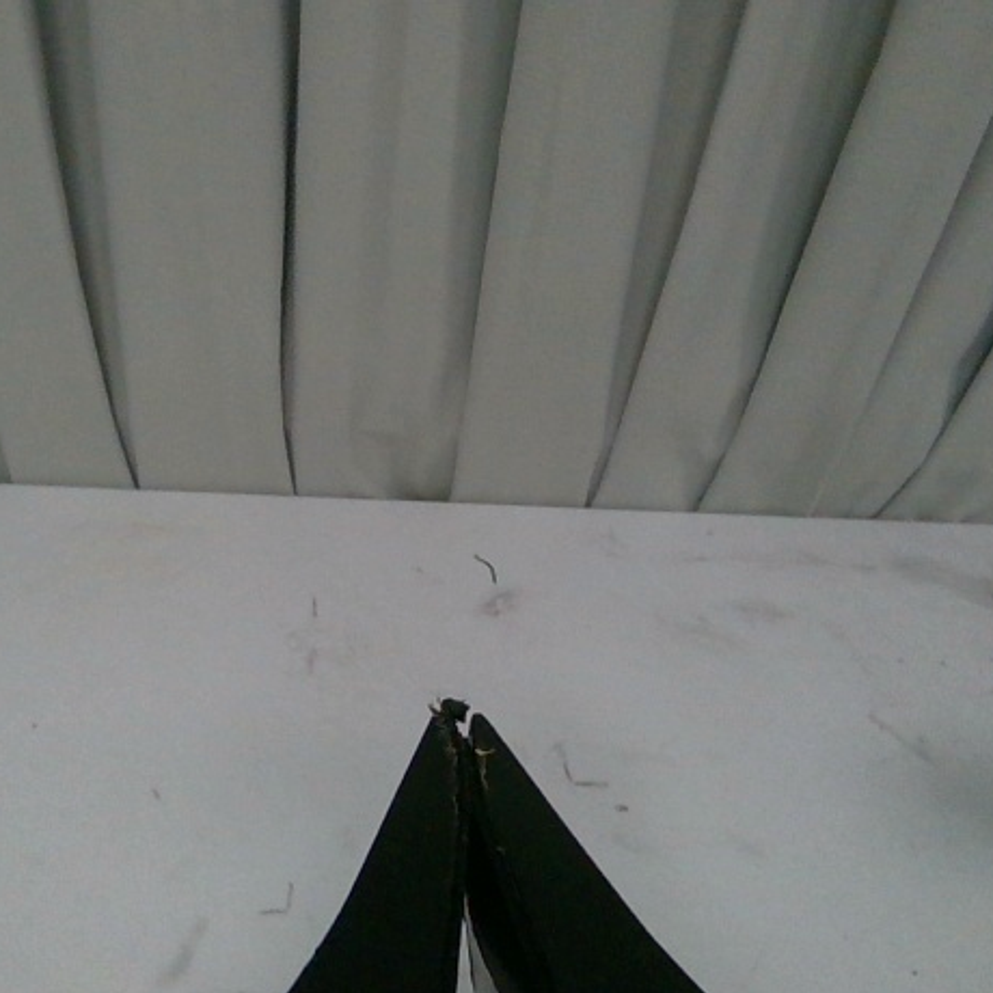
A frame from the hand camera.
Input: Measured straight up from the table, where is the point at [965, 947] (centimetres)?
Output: around 0.0 cm
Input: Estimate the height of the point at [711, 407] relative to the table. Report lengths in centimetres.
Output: around 9.9 cm
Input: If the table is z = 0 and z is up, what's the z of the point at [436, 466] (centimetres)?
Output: around 3.6 cm
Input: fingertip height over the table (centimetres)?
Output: around 26.7 cm
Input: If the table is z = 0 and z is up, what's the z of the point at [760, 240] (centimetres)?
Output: around 21.6 cm
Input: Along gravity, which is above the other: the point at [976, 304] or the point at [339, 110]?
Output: the point at [339, 110]
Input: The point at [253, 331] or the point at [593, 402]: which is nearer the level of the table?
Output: the point at [593, 402]
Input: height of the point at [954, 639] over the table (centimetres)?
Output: around 0.0 cm
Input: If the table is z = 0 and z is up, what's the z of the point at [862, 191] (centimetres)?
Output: around 25.1 cm
